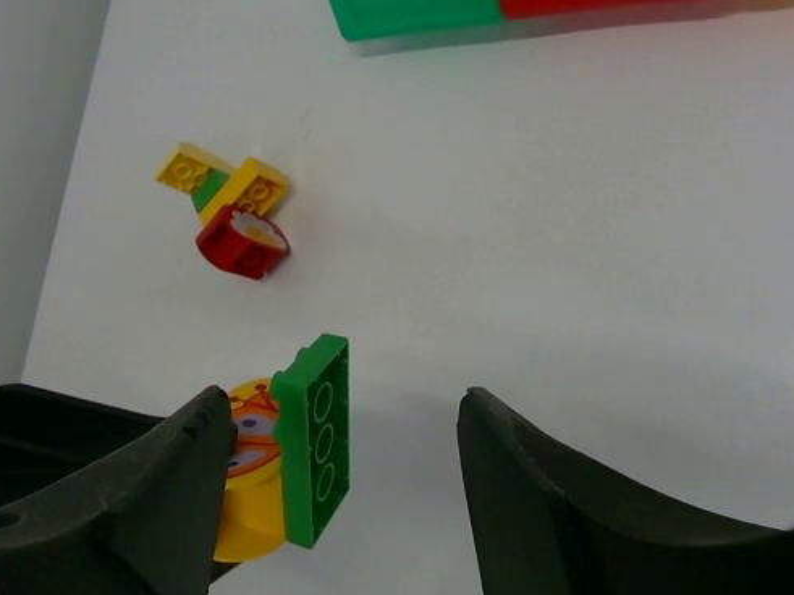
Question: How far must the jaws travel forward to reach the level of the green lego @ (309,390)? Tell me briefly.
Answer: Around 24 millimeters to go.

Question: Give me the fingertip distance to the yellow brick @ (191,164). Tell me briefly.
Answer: About 365 millimeters from the yellow brick @ (191,164).

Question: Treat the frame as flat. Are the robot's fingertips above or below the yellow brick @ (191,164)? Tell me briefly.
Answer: The robot's fingertips appear below the yellow brick @ (191,164) in the frame.

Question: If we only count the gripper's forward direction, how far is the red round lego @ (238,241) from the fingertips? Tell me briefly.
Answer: Still 243 millimeters.

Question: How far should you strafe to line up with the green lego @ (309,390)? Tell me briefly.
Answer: Looks like 10 millimeters left.

